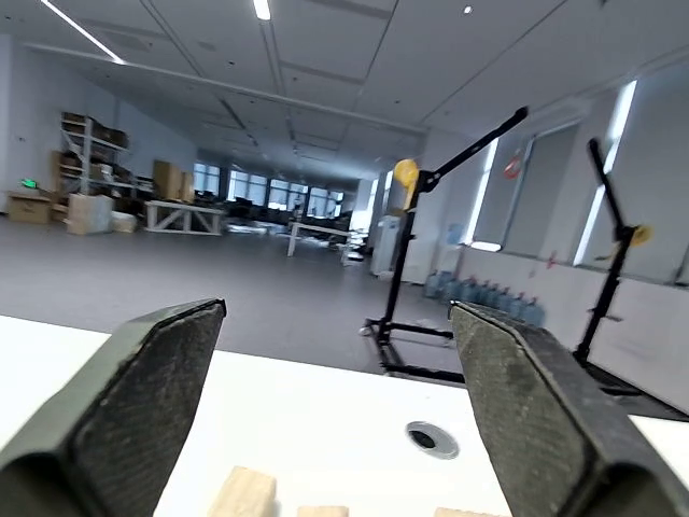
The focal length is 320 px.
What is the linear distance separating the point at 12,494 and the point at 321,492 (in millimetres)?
251

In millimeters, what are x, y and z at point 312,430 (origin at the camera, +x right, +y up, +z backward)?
(-31, -144, -318)

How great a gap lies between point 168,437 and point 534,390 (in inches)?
2.88

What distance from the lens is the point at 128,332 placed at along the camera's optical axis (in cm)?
6.5

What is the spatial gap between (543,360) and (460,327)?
1.20 inches

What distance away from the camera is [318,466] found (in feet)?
0.901

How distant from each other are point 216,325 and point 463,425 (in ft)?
1.191

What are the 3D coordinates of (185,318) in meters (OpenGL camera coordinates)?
(-0.037, -0.008, -0.075)

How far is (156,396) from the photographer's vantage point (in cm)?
6.4

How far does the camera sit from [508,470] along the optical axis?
6.7 centimetres

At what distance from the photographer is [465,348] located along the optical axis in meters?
0.088

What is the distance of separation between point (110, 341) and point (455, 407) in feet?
1.366

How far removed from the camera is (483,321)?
80 mm

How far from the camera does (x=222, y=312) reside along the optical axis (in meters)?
0.093

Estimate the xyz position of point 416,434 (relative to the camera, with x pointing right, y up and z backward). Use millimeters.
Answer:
(75, -159, -342)

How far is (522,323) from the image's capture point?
7.3 cm

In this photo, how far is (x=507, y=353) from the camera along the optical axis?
2.73 inches
